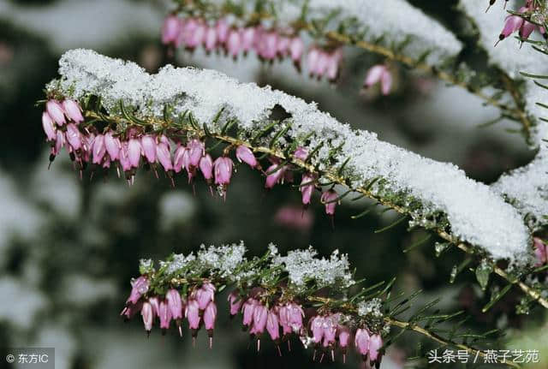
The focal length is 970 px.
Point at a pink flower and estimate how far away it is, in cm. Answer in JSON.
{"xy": [343, 340], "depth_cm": 21.3}
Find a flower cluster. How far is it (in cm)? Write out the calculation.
Location: (163, 153)
Opposite edges: (44, 127), (335, 192)
Size in the image = sqrt((335 - 44)^2 + (192 - 127)^2) = 298 px
Real size: about 6.5 cm
Distance = focal length * real size / size in the image = 970 * 6.5 / 298 = 21.2 cm
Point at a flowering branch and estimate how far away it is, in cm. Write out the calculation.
Location: (272, 139)
Opposite edges: (50, 88), (522, 225)
Size in the image = sqrt((522 - 50)^2 + (225 - 88)^2) = 491 px
Real size: about 10.6 cm
Distance = focal length * real size / size in the image = 970 * 10.6 / 491 = 20.9 cm
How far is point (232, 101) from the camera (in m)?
0.210
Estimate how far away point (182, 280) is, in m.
0.211
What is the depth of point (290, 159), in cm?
20.5
